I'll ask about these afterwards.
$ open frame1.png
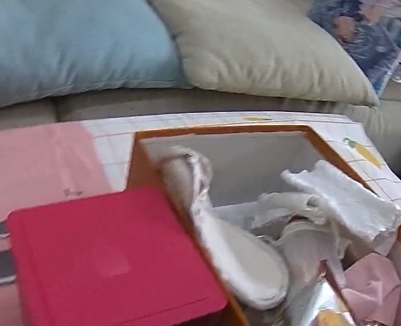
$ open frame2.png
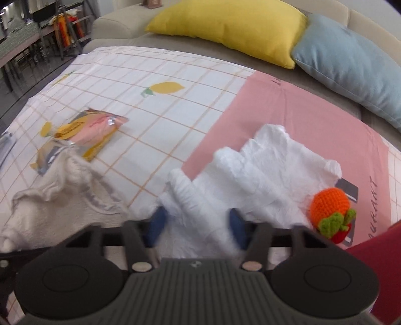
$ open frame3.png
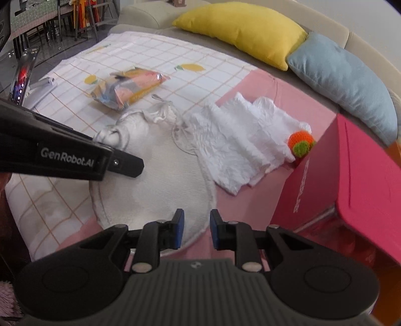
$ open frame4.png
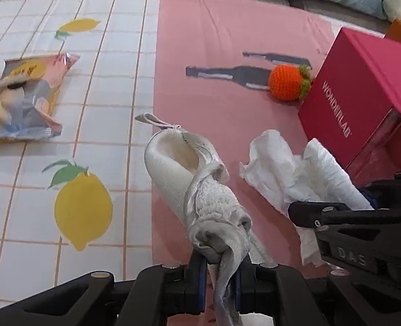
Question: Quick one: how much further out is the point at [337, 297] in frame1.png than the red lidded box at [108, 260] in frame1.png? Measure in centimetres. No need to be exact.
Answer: 5 centimetres.

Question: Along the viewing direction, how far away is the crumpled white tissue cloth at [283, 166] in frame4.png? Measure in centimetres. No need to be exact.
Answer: 25 centimetres.

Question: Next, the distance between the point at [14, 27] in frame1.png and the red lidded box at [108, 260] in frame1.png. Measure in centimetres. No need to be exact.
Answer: 50 centimetres.

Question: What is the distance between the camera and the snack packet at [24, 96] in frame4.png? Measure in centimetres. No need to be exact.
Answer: 25 centimetres.

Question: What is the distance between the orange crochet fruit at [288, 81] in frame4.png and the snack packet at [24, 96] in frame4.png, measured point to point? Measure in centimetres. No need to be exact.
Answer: 27 centimetres.

